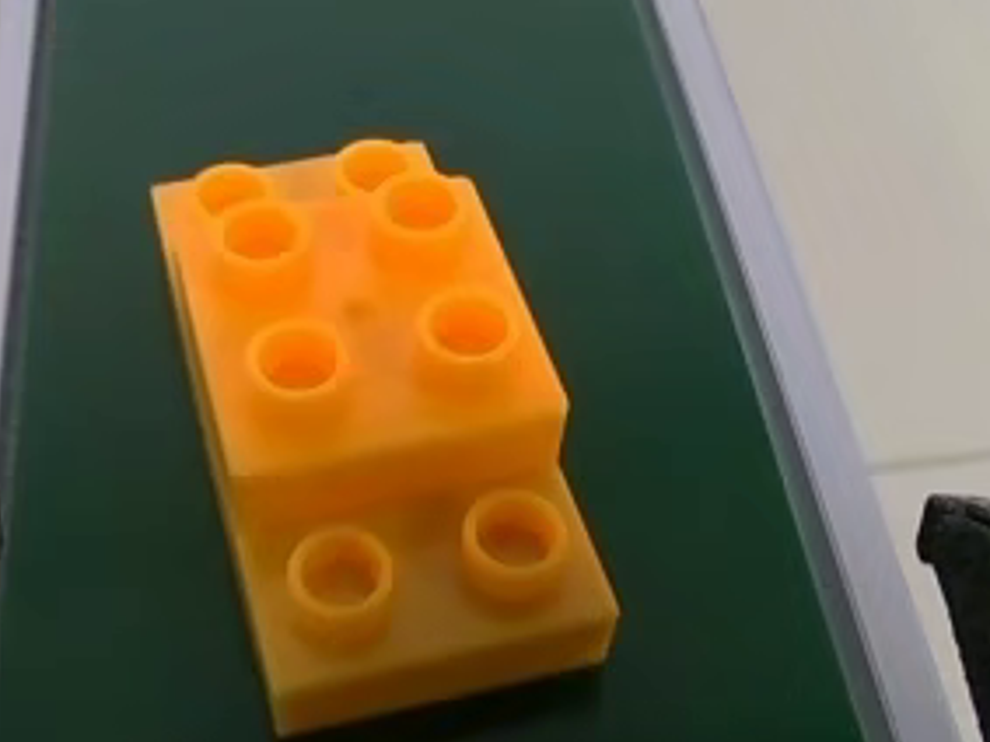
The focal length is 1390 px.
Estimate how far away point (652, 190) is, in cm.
15.3
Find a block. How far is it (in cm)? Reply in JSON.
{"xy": [372, 425], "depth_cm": 11.3}
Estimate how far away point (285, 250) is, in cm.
12.3
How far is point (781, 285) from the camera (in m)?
0.15
